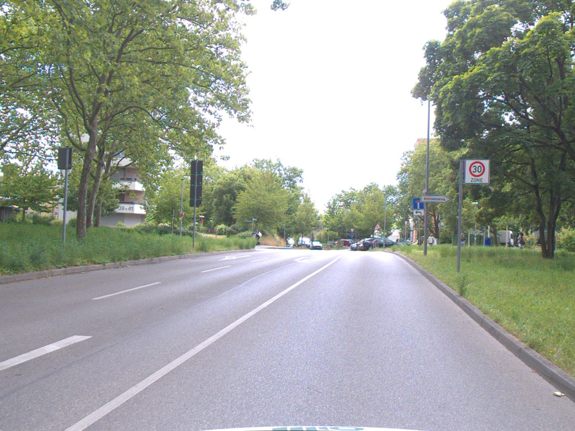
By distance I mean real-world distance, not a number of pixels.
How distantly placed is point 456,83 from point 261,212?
48648mm

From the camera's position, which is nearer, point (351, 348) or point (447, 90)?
point (351, 348)

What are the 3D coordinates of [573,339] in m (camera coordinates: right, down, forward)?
(3.34, 1.39, 6.79)

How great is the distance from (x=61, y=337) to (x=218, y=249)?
21033 mm

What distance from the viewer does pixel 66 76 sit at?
23036 mm

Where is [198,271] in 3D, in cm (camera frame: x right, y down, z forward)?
(-254, 153, 1650)

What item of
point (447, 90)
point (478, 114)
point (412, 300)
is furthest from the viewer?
point (478, 114)

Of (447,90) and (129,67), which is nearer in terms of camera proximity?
(129,67)

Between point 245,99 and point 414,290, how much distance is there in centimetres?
1311

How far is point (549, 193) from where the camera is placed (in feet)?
86.1

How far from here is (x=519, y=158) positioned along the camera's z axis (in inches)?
1065

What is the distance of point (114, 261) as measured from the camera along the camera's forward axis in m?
17.7

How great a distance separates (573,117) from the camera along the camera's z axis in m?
18.9

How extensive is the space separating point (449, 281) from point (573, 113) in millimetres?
9373

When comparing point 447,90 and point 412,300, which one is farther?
point 447,90

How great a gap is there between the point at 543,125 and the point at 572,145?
191 cm

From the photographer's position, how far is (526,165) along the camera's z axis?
28.2 m

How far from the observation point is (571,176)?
86.9 ft

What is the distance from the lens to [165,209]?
193 feet

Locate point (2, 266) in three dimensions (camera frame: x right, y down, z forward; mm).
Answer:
(-6405, 1101, 13063)

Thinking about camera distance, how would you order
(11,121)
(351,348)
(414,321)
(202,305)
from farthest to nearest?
(11,121) → (202,305) → (414,321) → (351,348)

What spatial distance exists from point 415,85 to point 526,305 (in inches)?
509

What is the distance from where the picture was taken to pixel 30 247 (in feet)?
51.8
